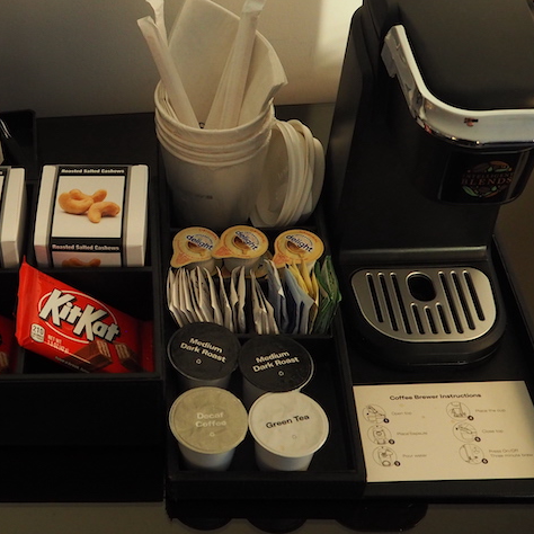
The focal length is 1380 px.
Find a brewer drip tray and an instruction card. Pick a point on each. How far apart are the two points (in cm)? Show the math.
Brewer drip tray: at (427, 303), depth ≈ 101.1 cm
Instruction card: at (452, 432), depth ≈ 95.7 cm
Difference in the image plane ≈ 8.5 cm
Depth difference = 101.1 - 95.7 = 5.4 cm
Distance = √(difference in the image plane² + depth difference²) = √(8.5² + 5.4²) = 10.1 cm
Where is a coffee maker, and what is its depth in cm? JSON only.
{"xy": [438, 148], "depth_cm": 89.3}
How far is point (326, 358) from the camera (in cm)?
99.9
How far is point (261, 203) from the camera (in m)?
1.095
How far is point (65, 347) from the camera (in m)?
0.977
